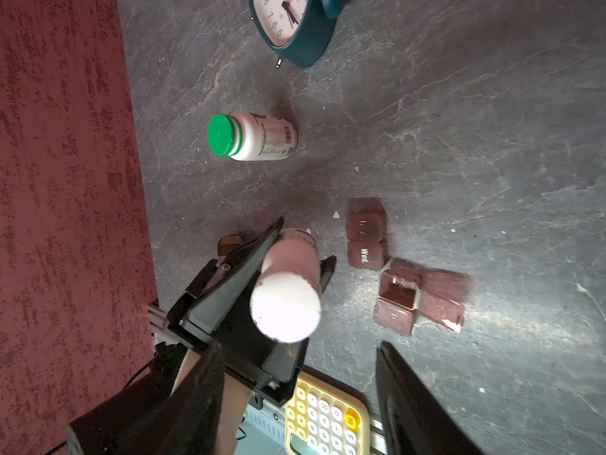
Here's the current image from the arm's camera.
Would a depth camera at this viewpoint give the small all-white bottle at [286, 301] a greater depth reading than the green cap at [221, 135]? No.
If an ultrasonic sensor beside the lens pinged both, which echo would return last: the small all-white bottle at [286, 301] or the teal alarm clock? The teal alarm clock.
